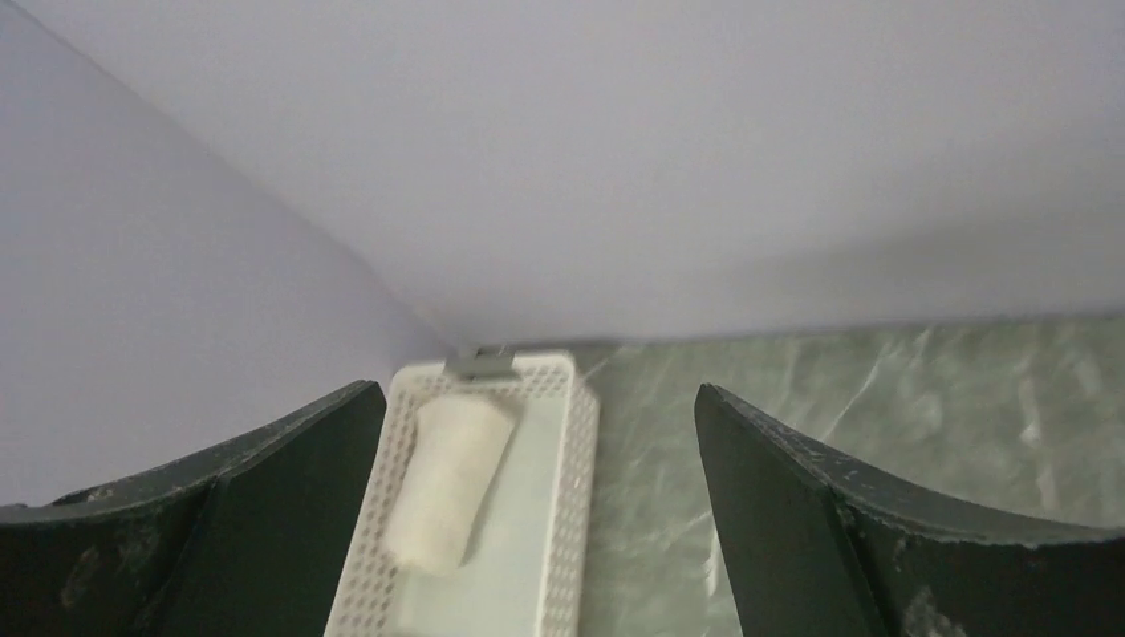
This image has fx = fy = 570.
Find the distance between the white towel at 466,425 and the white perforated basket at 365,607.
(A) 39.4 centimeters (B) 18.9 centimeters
B

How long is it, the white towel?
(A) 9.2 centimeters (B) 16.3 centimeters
B

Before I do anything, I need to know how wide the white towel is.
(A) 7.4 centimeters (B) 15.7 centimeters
A

